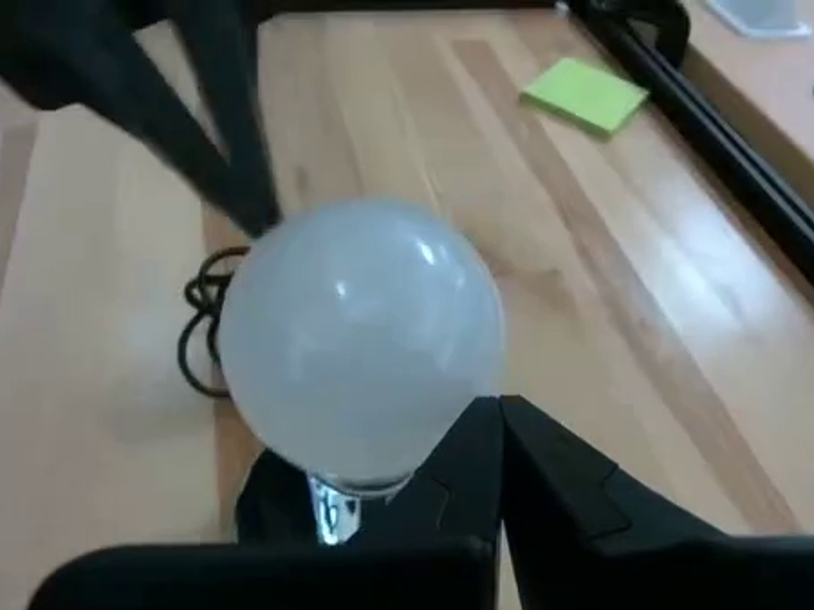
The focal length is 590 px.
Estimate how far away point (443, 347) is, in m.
0.123
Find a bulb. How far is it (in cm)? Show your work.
Position in the image: (361, 318)
Edge pixels: (257, 436), (455, 233)
Size in pixels = sqrt((455 - 257)^2 + (436 - 233)^2) = 284 px
Actual size: about 6.2 cm
Distance from the camera = focal length * actual size / size in pixels = 590 * 6.2 / 284 = 12.9 cm
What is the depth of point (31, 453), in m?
0.230
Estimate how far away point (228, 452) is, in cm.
24.0
